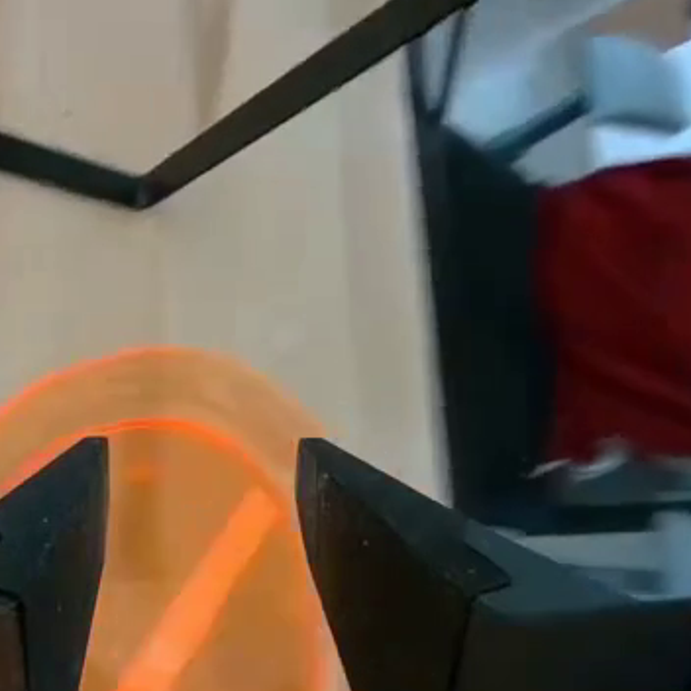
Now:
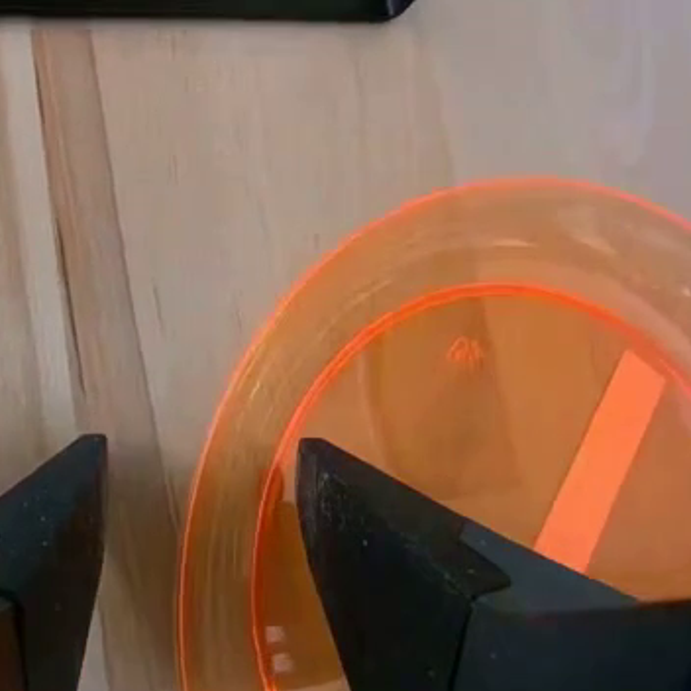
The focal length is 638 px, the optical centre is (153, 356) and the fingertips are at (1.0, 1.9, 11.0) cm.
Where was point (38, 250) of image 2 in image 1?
out of view
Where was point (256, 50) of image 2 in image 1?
[37, 206]
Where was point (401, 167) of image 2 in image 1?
[125, 322]
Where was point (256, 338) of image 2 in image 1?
out of view
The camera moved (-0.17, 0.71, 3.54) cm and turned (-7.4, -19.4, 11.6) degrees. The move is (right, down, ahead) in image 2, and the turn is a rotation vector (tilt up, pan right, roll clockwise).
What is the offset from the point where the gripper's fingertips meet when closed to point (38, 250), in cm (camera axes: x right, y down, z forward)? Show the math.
Match in image 1: out of view, so can't triangulate
Estimated depth: about 11.8 cm
Right of the camera = (x - centre x) * depth / focal length = (38 - 153) * 11.8 / 638 = -2.1 cm
Down from the camera = (y - centre y) * depth / focal length = (250 - 356) * 11.8 / 638 = -2.0 cm
From the fingertips = (right, down, depth) - fingertips = (-2.1, -2.0, 11.8) - (1.0, 1.9, 11.0) = (-3.1, -3.9, 0.8) cm
Between the fingers? no
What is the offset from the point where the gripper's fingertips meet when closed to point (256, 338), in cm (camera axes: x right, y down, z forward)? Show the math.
Match in image 1: out of view, so can't triangulate
Estimated depth: about 12.5 cm
Right of the camera = (x - centre x) * depth / focal length = (256 - 153) * 12.5 / 638 = 2.0 cm
Down from the camera = (y - centre y) * depth / focal length = (338 - 356) * 12.5 / 638 = -0.4 cm
From the fingertips = (right, down, depth) - fingertips = (2.0, -0.4, 12.5) - (1.0, 1.9, 11.0) = (1.0, -2.3, 1.5) cm
Between the fingers? no
